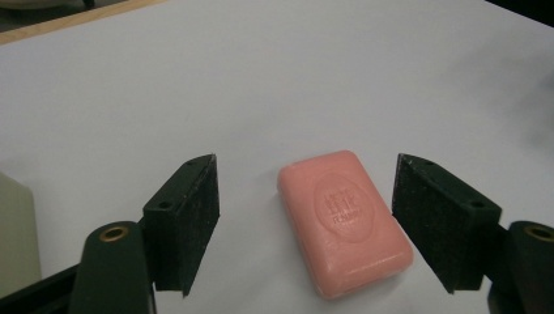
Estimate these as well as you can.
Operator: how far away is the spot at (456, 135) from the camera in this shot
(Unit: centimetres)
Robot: I'd say 22.8 cm.
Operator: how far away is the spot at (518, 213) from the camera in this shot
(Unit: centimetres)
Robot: I'd say 18.7 cm.
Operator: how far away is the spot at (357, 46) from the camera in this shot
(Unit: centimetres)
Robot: I'd say 29.8 cm.
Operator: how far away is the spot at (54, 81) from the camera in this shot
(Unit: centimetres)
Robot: I'd say 25.1 cm.
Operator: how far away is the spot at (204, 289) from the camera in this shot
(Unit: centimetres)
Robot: I'd say 15.5 cm.
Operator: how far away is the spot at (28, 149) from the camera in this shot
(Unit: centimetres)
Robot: I'd say 20.7 cm.
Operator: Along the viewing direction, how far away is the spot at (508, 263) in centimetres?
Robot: Maybe 6.0 cm.
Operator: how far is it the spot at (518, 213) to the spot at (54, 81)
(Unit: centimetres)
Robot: Straight line: 38.0 cm.
